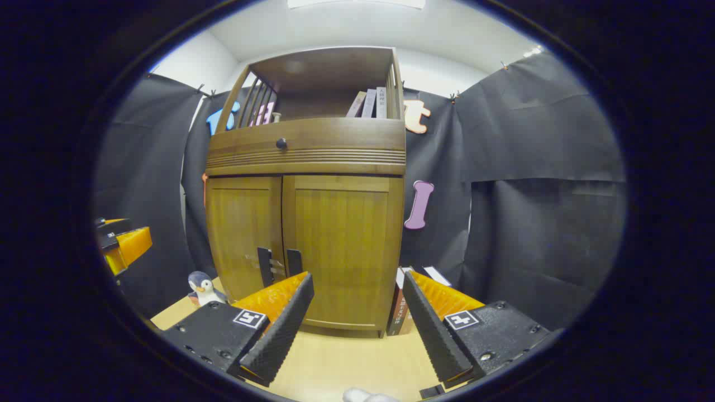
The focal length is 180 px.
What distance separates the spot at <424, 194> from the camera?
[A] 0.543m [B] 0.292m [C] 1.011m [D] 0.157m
[C]
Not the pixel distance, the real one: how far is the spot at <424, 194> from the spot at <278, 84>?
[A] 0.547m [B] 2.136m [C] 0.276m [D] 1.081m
[D]
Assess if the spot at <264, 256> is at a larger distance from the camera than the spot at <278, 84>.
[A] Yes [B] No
[B]
